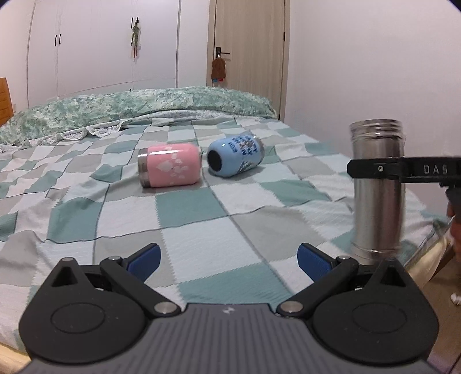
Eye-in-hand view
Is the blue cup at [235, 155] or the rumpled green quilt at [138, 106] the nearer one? Going with the blue cup.
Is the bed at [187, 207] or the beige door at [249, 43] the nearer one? Going with the bed.
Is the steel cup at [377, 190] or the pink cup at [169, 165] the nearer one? Going with the steel cup.
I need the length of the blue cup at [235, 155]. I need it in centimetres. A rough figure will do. I'd say 13 cm.
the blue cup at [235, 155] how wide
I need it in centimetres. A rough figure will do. Best guess: 8 cm.
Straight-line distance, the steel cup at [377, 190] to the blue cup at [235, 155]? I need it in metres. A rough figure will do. roughly 0.30 m
